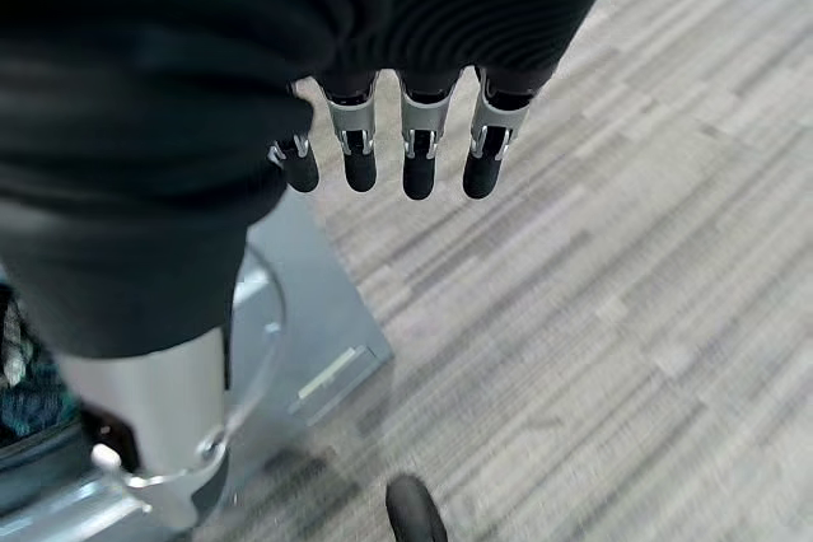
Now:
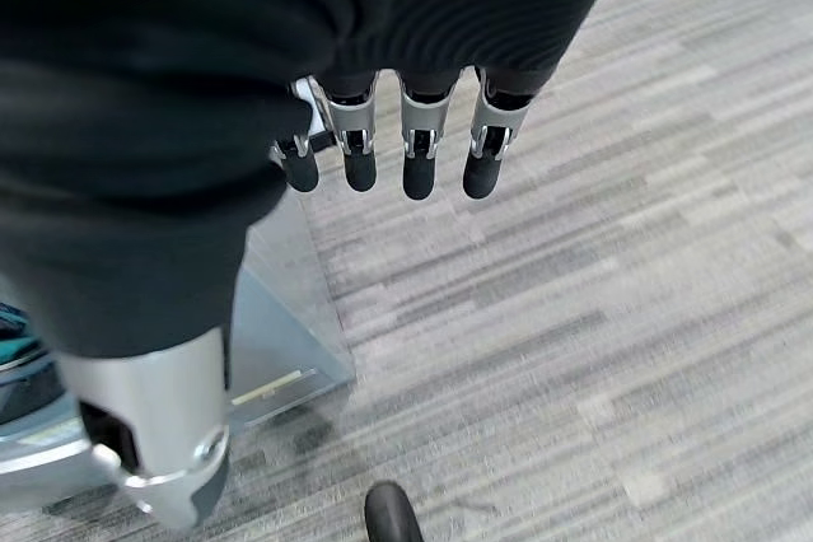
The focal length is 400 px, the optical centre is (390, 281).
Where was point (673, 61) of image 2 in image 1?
hidden
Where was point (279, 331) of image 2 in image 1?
[336, 299]
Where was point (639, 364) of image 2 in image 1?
[632, 263]
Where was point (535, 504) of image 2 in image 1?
[590, 404]
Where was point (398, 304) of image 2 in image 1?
[409, 278]
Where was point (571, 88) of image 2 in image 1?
hidden
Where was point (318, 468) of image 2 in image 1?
[388, 442]
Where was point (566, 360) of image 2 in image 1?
[572, 278]
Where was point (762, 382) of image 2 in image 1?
[734, 246]
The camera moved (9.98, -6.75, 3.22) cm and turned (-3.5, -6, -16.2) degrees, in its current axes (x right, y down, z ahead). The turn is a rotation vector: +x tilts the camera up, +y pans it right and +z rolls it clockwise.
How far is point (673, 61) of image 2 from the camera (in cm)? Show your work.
In image 1: hidden, so can't triangulate
Estimated depth ≈ 86.1 cm
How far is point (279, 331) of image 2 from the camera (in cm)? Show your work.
In image 1: (336, 299)
Lens distortion: small
Corrected for the turn = (336, 299) rotated by (3.5, 6, 16.2) degrees = (378, 265)
Disparity in x = 378 - 279 = 99 px
Pixels from centre = 378 - 390 = -12 px
Depth = (focal length × move right - pixels from centre × move ahead) / disparity = (400 × 9.98 - (-12) × 3.22) / 99 = (3992 - (-38.64)) / 99 = 4030.64 / 99 = 40.7 cm
